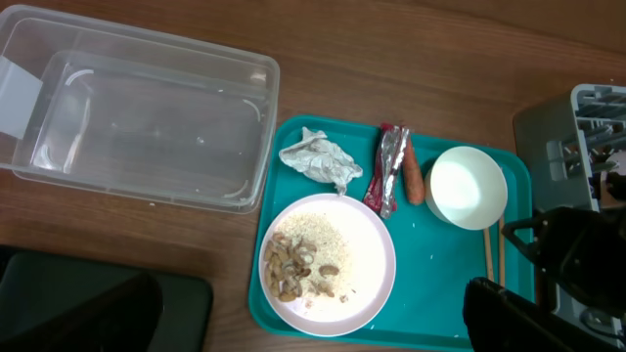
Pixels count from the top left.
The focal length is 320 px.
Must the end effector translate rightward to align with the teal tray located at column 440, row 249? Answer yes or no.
Yes

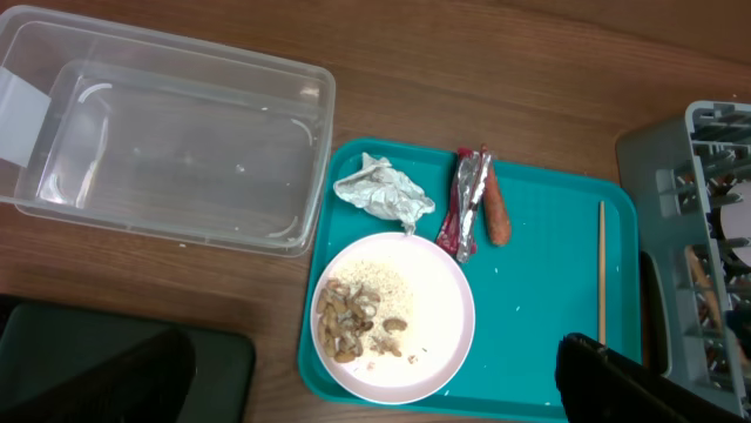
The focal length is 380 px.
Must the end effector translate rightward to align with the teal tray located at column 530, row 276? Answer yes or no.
Yes

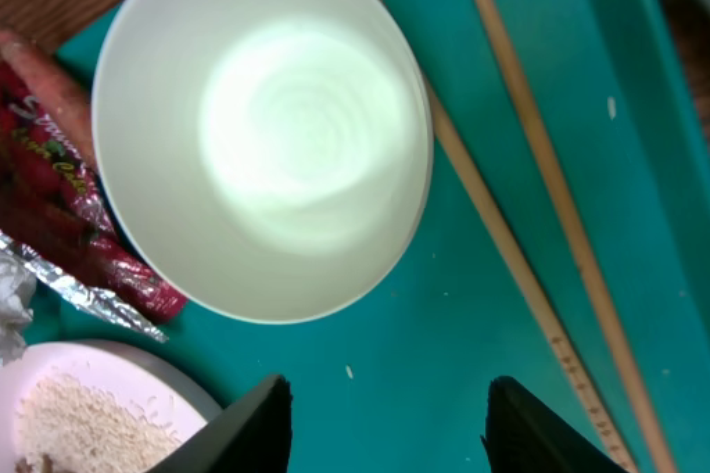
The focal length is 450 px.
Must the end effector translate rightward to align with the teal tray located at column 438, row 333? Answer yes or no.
Yes

